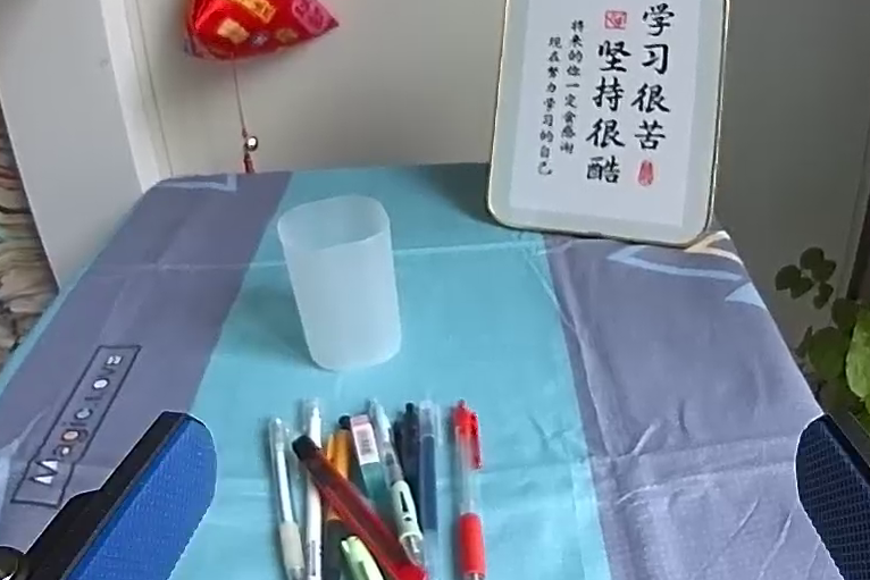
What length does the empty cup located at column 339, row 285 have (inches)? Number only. 4.6
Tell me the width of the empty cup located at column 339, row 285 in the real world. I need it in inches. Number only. 2.6
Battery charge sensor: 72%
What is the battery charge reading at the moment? The battery charge is 72%.
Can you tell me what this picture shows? A frosted white cup stands on a table covered with a blue and grey-purple cloth, with a bunch of pens lying in front of it, a framed sign with Chinese writing behind it, and blue gripper fingers at the edges.
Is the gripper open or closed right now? The gripper is open.
